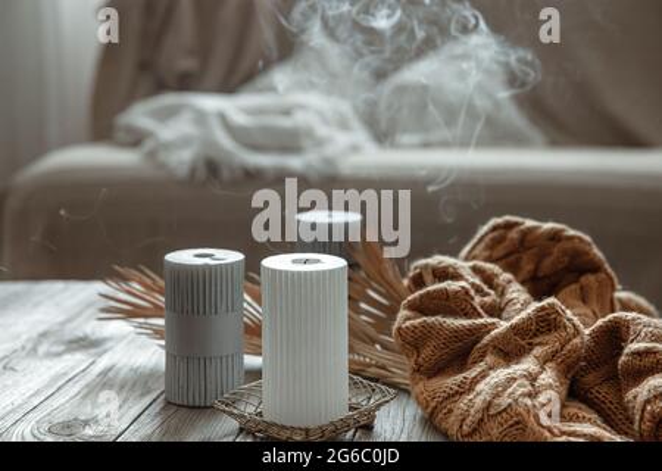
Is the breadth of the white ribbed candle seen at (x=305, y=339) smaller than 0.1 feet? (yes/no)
no
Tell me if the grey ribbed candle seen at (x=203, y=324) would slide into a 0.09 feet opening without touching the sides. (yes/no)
no
